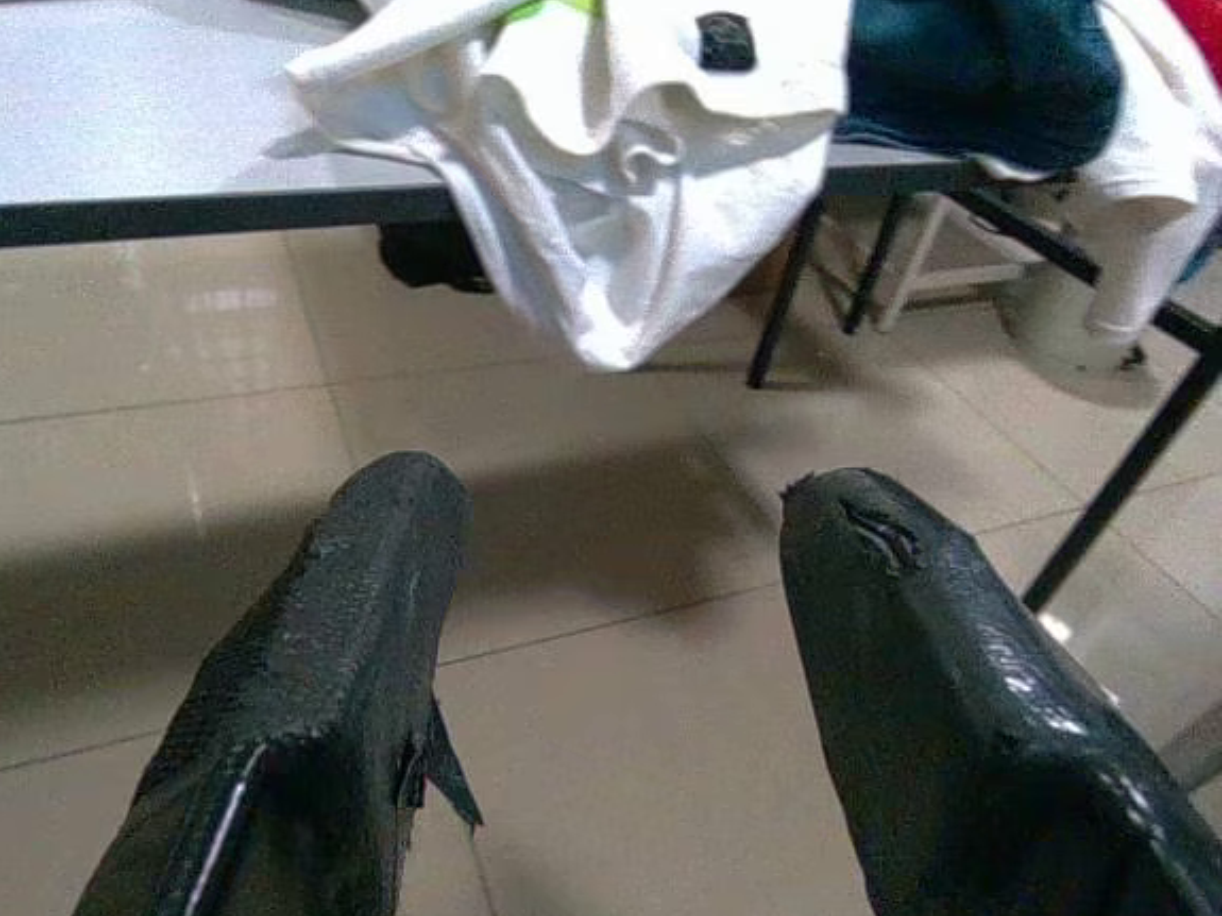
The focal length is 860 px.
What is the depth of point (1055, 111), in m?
0.431
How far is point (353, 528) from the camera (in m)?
0.077
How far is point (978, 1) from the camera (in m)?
0.391
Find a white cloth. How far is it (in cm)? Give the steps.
Pixel: (623, 177)
Endpoints: (343, 146), (827, 146)
Apparent size = 827 − 343 = 484 px
Physical size ≈ 20.6 cm
Distance from the camera = focal length × physical size ÷ apparent size = 860 × 20.6 ÷ 484 = 36.6 cm
